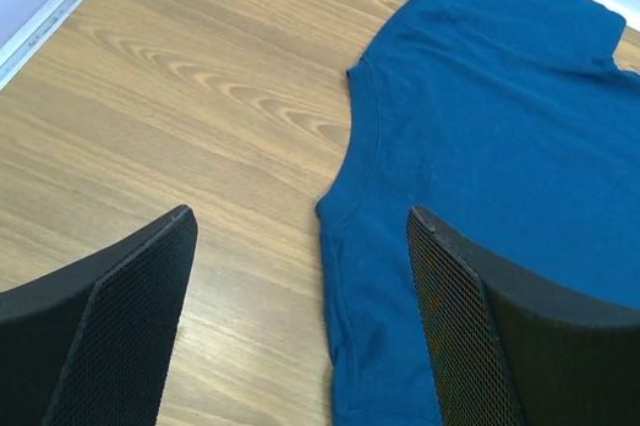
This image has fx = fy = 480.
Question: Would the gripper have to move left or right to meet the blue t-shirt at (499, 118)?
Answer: right

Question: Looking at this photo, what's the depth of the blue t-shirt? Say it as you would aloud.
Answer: forty-four centimetres

